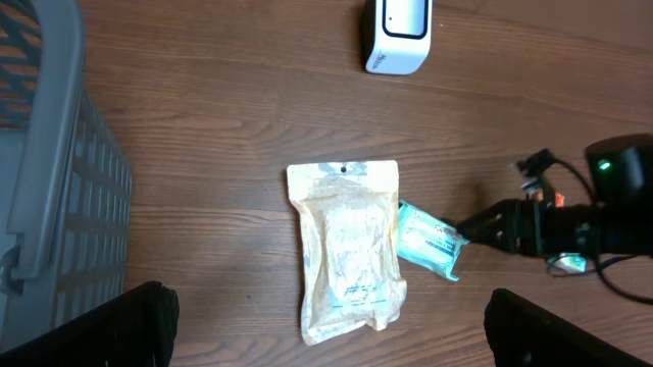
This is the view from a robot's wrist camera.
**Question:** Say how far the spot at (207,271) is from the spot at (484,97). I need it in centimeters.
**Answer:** roughly 52.3 cm

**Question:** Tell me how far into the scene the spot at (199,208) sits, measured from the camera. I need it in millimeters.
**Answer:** The camera is 421 mm from the spot at (199,208).

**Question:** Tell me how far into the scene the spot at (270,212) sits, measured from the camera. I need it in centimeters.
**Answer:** The camera is 44.4 cm from the spot at (270,212).

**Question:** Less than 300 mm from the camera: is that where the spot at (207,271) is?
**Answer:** No.

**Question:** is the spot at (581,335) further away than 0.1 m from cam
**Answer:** No.

